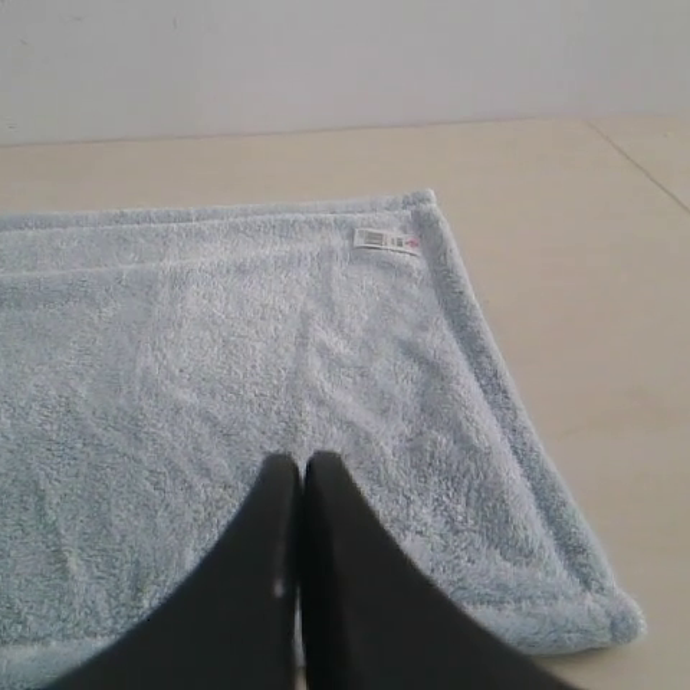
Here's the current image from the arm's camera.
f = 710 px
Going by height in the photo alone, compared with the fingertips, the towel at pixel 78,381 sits higher.
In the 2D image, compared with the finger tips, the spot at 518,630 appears lower.
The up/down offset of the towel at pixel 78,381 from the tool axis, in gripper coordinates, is 9 centimeters down.
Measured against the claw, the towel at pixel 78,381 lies left.
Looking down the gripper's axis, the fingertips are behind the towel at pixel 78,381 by 24 centimeters.
